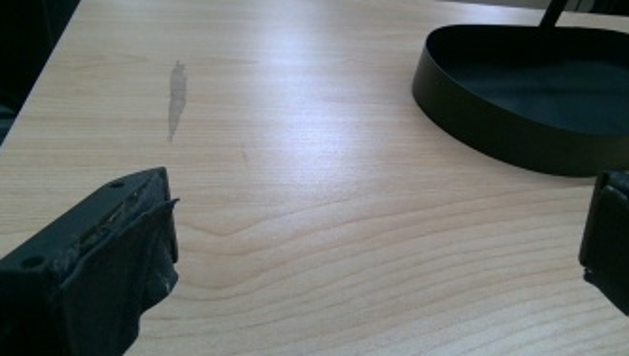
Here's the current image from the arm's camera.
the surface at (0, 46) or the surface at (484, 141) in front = surface at (484, 141)
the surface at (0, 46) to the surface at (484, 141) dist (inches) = 51.6
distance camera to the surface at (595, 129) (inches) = 11.0
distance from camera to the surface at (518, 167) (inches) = 9.4
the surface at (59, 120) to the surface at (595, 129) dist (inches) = 13.2
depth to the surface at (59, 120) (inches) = 8.7
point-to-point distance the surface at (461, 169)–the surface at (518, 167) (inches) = 1.5
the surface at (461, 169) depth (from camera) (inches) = 9.1
